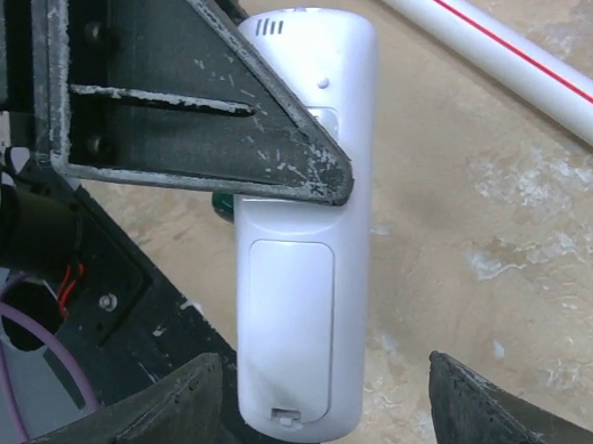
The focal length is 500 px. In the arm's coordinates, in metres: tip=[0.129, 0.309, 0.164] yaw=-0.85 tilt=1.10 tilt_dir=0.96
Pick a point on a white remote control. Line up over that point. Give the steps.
White remote control: at (305, 260)
Spot straight below the gripper: (340, 368)
Error right in the picture ≈ -0.004 m
Error up in the picture ≈ 0.032 m
Picture right, in the arm's axes = (cos(yaw), sin(yaw)) = (cos(-0.85), sin(-0.85)) = (0.660, -0.751)
Picture up, in the arm's axes = (-sin(yaw), cos(yaw)) = (0.751, 0.660)
Move = error right × picture right + error up × picture up = -0.004 × (0.660, -0.751) + 0.032 × (0.751, 0.660) = (0.021, 0.024) m
Goal = tip + move = (0.129, 0.309) + (0.021, 0.024) = (0.150, 0.333) m
Length of the move = √(0.021² + 0.024²) = 0.032 m
Lined up to begin with (within 0.02 m)? 0.032 ≥ 0.02, so no
